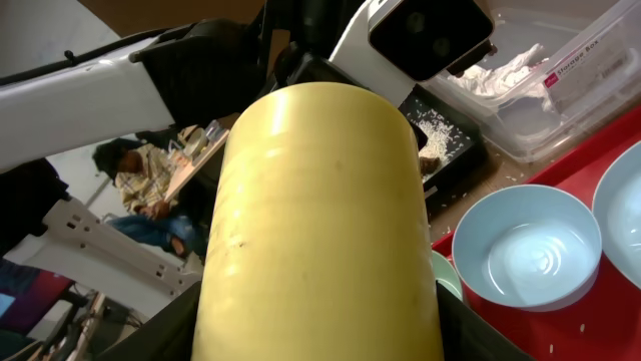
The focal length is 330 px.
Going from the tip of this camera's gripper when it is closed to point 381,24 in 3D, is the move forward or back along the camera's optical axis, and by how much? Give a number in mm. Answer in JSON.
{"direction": "forward", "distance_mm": 54}

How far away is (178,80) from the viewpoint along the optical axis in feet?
0.70

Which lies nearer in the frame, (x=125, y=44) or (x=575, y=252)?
(x=125, y=44)

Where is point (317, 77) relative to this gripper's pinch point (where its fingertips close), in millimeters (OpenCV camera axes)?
(0, -80, 49)

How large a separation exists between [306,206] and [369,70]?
124mm

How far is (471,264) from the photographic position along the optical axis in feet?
1.08

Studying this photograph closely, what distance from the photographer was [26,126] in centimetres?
23.6

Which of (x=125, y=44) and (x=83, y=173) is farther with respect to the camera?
(x=83, y=173)

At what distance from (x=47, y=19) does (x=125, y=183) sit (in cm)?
143.0

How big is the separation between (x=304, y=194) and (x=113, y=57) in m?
0.21

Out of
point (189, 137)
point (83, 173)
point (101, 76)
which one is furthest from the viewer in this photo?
point (83, 173)

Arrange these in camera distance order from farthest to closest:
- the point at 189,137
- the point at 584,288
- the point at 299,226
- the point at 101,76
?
1. the point at 189,137
2. the point at 584,288
3. the point at 101,76
4. the point at 299,226

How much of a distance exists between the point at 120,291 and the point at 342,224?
37.0 centimetres

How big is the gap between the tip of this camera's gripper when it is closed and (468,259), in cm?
28.7

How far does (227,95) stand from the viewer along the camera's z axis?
8.75 inches

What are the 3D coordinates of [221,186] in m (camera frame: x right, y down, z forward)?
(-0.027, 0.002, 0.093)

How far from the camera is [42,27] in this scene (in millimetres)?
2383

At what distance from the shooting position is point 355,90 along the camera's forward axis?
90 mm

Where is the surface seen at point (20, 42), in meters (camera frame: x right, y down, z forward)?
(-2.225, -1.027, 2.417)

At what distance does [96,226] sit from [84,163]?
2.53m

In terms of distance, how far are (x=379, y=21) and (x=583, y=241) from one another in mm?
279

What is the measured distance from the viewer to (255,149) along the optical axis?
0.281 feet

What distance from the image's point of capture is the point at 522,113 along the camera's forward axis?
1.317 ft

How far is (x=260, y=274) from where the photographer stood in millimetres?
69

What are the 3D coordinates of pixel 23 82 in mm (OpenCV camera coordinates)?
(-209, -69, 229)

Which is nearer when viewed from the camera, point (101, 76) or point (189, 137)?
point (101, 76)

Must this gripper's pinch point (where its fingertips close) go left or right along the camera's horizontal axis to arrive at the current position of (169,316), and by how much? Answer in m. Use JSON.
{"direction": "left", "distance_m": 0.032}
